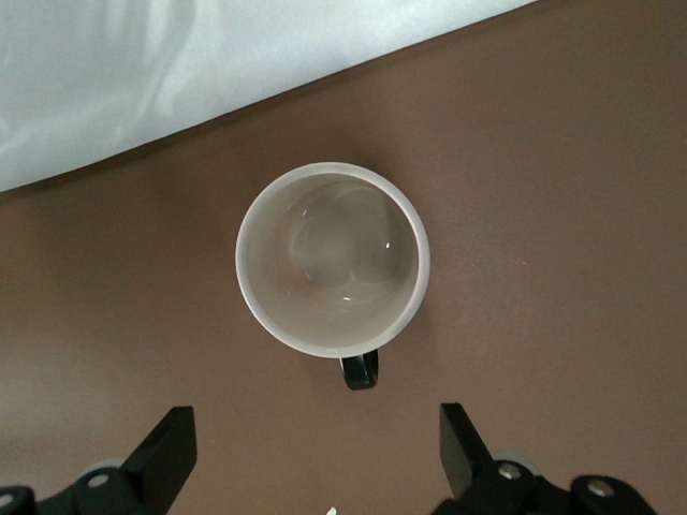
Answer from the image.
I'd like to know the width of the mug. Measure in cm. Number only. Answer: 9.5
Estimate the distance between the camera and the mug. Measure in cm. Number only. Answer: 28.5
